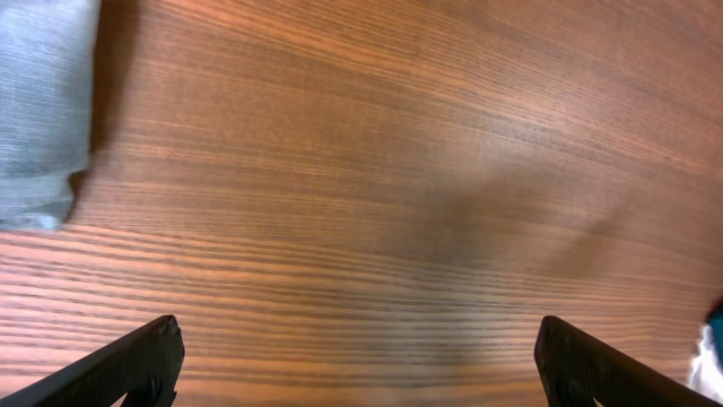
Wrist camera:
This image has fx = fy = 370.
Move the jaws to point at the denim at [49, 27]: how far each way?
Left: 12 cm, up: 7 cm
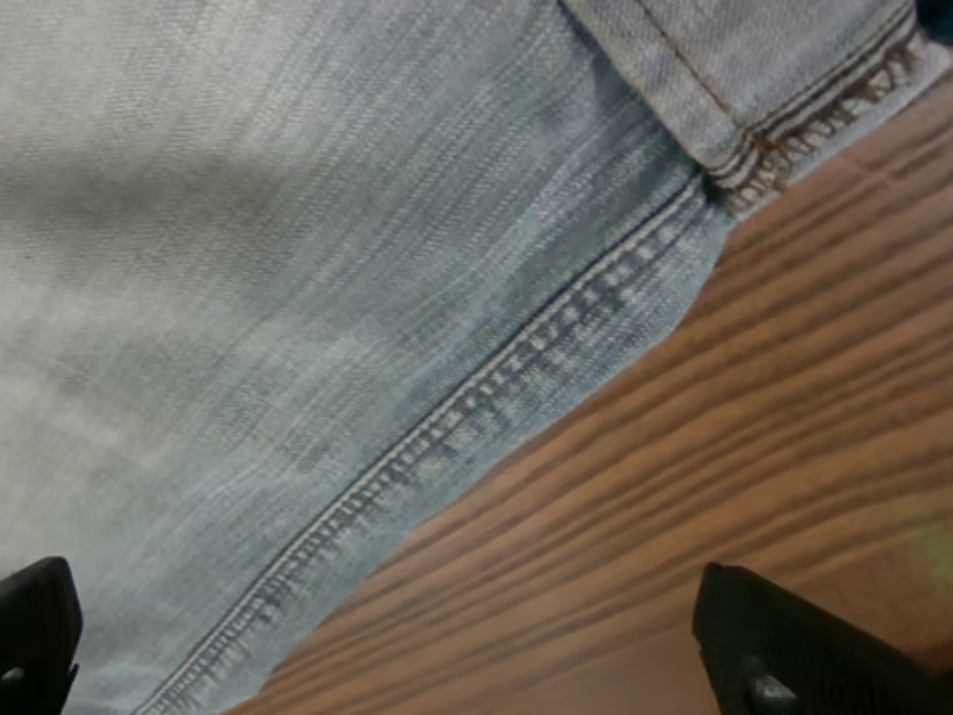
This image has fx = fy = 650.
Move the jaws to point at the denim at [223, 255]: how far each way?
Left: 3 cm, up: 4 cm
